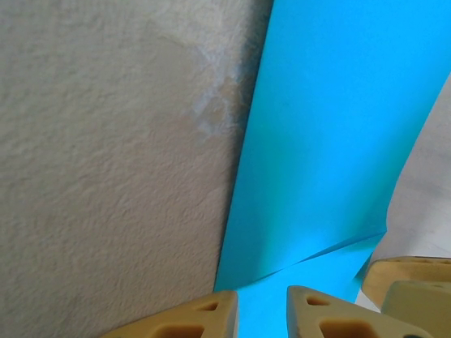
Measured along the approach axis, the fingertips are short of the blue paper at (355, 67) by 22 mm.
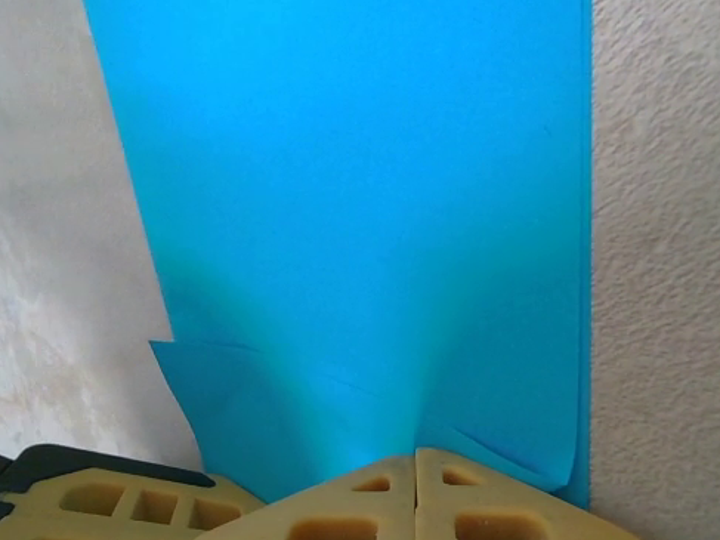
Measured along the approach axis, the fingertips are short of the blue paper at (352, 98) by 13 mm.
